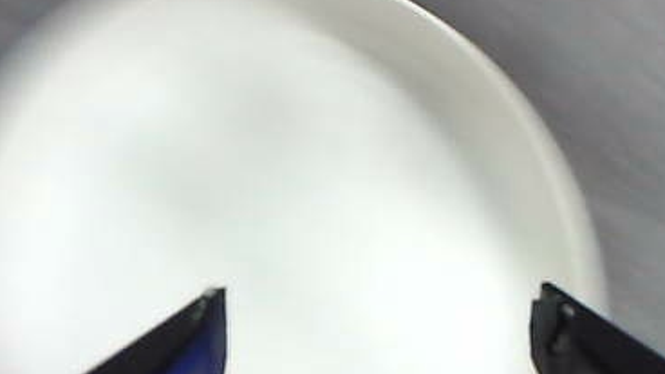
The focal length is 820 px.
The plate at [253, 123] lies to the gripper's left.
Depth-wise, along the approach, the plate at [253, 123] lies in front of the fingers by 13.8 cm.
